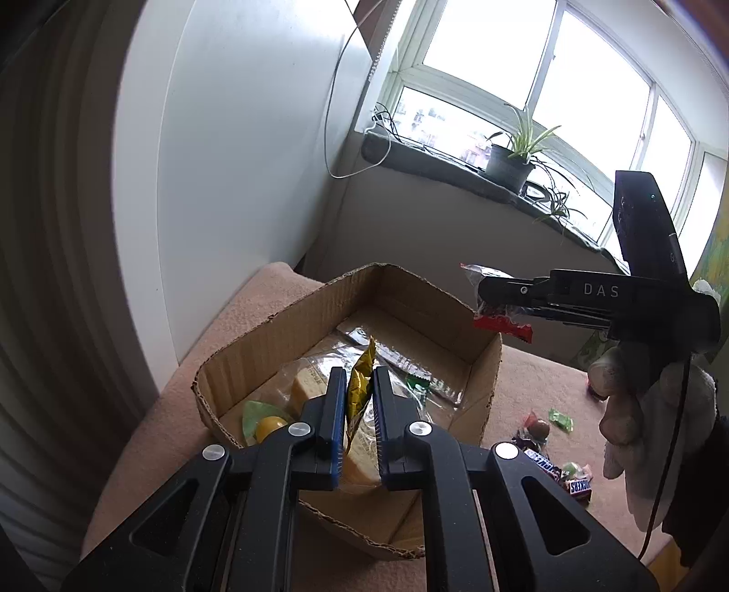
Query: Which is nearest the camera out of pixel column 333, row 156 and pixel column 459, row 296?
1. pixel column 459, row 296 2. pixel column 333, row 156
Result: 2
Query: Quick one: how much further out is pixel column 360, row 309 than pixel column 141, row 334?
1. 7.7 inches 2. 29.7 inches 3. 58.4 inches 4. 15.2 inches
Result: 1
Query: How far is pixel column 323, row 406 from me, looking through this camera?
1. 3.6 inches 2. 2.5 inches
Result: 1
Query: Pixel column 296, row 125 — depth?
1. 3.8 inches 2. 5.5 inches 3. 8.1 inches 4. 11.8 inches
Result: 4
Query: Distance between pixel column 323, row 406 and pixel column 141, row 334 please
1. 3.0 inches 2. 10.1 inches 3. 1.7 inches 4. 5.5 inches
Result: 4
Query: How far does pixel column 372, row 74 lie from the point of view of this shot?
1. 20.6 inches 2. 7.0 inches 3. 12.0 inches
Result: 1
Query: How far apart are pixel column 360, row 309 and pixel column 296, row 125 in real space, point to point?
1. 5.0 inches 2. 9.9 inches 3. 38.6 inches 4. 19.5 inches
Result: 2
